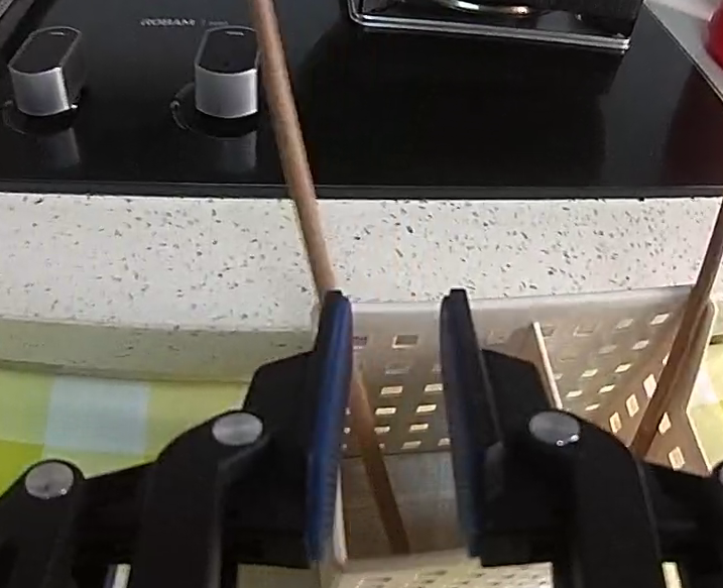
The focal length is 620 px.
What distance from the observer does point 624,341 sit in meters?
0.232

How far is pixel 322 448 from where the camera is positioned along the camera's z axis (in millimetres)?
86

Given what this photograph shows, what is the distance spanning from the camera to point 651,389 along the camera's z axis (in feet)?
0.821

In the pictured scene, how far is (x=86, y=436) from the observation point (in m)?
0.304

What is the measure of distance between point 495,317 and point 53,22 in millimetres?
348

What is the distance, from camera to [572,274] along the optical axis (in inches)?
11.04

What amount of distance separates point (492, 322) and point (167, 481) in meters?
0.149

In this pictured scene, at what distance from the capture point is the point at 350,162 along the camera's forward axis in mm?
307

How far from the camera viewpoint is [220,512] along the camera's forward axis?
2.87 inches

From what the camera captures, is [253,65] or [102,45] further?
[102,45]

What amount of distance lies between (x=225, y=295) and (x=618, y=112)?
26.9 centimetres

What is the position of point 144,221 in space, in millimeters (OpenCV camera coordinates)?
(-100, -30, 274)

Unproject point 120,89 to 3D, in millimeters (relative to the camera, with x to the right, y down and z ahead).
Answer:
(-139, -110, 322)

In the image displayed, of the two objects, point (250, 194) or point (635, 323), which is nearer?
point (635, 323)

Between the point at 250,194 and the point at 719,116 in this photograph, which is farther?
the point at 719,116

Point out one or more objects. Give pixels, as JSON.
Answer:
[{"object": "white perforated utensil holder", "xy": [420, 581]}]

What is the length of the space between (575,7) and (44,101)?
0.344m

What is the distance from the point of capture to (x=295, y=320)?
0.253 m
